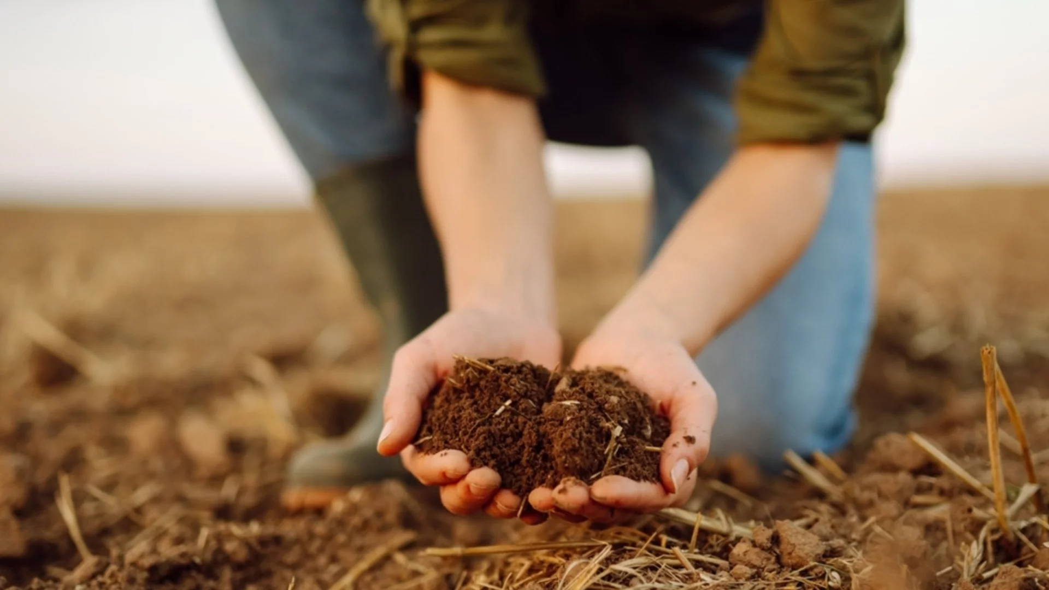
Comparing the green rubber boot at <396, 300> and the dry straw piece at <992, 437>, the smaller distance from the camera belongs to the dry straw piece.
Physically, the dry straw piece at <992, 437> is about 0.12 metres in length.
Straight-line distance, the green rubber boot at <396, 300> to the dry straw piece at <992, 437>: 0.53 metres.
